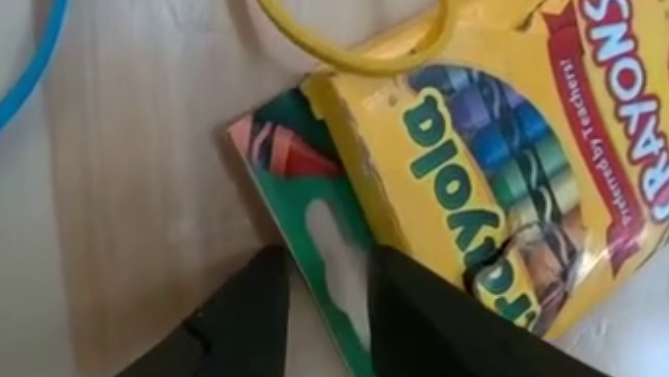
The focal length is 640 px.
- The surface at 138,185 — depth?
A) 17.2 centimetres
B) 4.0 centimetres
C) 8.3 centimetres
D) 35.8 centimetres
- C
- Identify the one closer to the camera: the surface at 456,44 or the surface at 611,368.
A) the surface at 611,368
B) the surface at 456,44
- B
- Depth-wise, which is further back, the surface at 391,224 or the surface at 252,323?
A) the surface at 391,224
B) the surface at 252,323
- A
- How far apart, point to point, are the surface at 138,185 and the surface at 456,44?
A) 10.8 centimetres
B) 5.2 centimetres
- B
